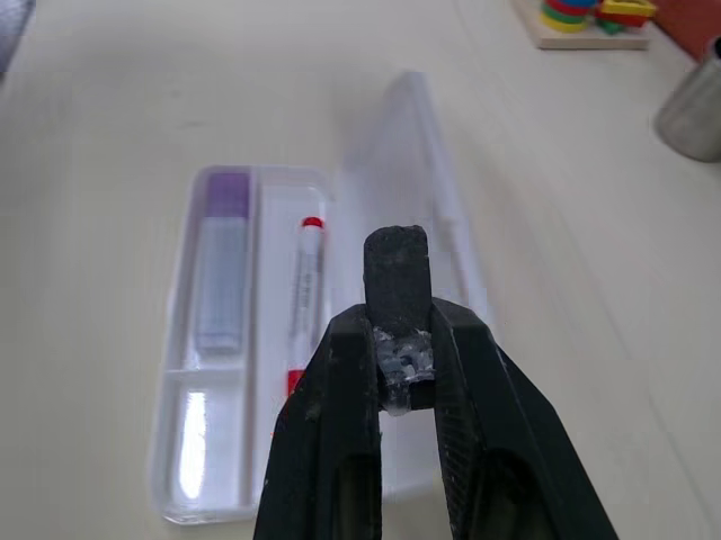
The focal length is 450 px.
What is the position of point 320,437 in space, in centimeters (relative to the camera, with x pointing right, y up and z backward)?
(-0.5, -2.4, -6.3)

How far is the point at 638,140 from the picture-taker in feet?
1.255

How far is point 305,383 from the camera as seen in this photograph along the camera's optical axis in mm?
73

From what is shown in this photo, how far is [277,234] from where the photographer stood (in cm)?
27.2

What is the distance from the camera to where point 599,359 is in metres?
0.260

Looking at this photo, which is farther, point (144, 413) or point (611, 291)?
point (611, 291)

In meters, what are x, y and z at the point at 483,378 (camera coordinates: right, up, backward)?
(0.020, -0.017, -0.068)

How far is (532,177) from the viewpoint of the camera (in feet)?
1.100

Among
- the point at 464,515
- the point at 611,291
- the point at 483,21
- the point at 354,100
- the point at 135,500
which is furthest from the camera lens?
the point at 483,21

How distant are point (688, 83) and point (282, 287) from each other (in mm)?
382

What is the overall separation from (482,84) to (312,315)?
28.0cm

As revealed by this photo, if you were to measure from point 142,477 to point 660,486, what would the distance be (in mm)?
255

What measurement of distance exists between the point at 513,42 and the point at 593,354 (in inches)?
13.13

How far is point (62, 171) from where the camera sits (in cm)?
28.2

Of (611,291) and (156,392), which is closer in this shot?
(156,392)

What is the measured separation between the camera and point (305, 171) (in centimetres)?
30.2

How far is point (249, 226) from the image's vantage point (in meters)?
0.272

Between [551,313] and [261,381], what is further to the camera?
[551,313]

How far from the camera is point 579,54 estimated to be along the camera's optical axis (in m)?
0.448

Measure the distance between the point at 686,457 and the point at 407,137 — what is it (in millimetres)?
226

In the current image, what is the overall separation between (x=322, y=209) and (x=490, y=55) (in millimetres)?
261

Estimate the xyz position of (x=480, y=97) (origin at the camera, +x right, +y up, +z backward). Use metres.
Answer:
(0.107, 0.150, -0.381)

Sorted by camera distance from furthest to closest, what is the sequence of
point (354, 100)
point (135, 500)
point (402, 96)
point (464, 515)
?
1. point (354, 100)
2. point (402, 96)
3. point (135, 500)
4. point (464, 515)
